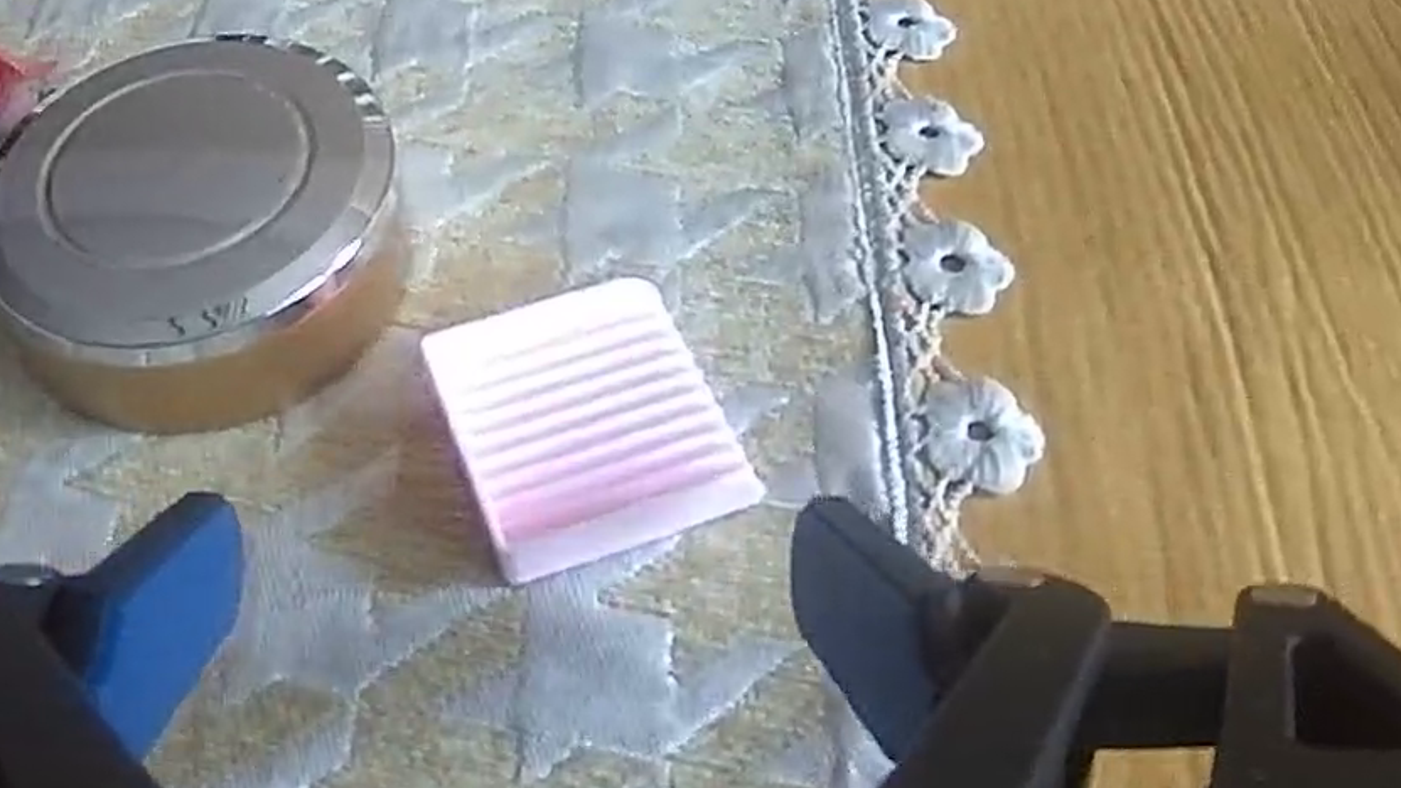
Scanning the image like a line of English text, which would you come to first, the pink ribbed block located at column 594, row 432 or the round metal lid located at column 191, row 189?

the round metal lid

In image pixel coordinates, with x growing rightward, does the pink ribbed block located at column 594, row 432 have a larger x value than the round metal lid?

yes

